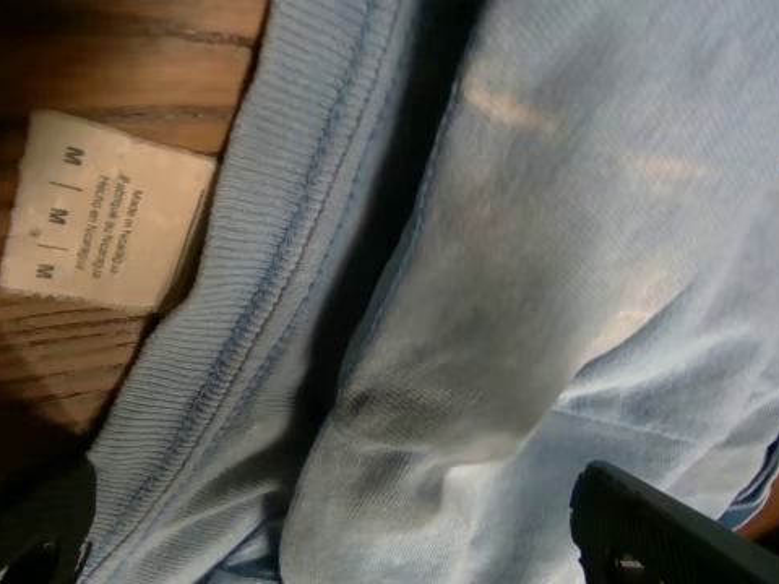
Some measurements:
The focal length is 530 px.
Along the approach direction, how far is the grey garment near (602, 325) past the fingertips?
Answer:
Ignoring sideways offset, the grey garment near (602, 325) is ahead of the fingertips along the tool axis by 0.010 m.
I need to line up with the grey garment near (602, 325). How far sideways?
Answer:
Measured left/right from the fingertips, the grey garment near (602, 325) sits 0.048 m right.
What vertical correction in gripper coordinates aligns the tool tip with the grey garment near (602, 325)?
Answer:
For the arm to point straight at the grey garment near (602, 325), its up/down shift in the end effector's frame is 0.027 m up.
